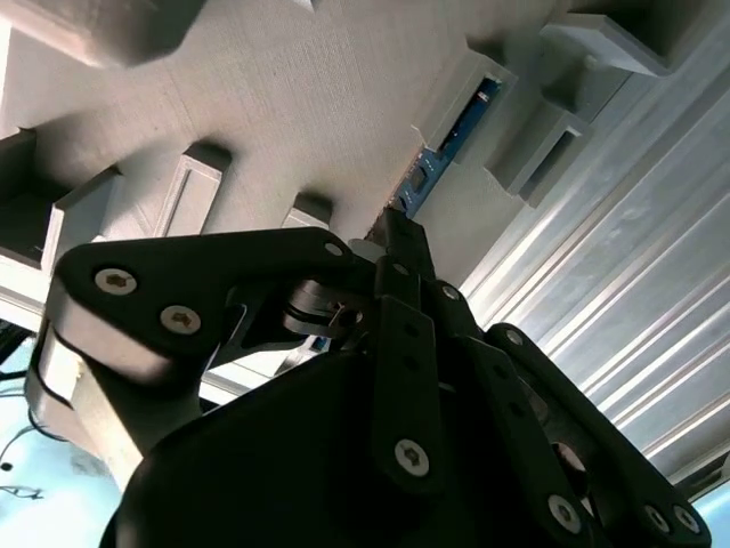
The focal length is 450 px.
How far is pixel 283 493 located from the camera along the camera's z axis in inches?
2.37

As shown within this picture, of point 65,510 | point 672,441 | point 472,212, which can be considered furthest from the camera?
point 65,510

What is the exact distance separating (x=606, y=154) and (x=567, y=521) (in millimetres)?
170

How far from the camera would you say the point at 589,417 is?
104 mm

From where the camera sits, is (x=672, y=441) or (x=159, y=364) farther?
(x=672, y=441)

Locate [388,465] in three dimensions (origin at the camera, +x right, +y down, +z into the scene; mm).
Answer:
(3, 27, 63)

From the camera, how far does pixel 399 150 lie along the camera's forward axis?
186 millimetres

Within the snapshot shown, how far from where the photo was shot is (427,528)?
6.4cm

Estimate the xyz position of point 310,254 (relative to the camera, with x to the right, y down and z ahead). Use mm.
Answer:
(-13, -4, 113)

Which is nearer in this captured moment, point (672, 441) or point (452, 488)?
point (452, 488)

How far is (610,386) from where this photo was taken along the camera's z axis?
0.264 meters

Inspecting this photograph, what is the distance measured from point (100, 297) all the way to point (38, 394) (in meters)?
0.028

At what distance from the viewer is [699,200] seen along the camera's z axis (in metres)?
0.203

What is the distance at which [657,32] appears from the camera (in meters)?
0.140

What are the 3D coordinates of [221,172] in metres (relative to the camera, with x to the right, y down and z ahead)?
(-0.056, -0.039, 0.178)

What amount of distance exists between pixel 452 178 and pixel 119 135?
13.8 cm

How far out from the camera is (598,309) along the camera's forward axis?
0.235 meters

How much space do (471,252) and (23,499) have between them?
1942mm

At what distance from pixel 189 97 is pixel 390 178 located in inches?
3.37

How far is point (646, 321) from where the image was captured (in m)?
0.239

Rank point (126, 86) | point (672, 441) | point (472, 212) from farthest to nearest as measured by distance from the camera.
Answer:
point (672, 441) > point (472, 212) > point (126, 86)

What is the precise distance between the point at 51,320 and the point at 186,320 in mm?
22
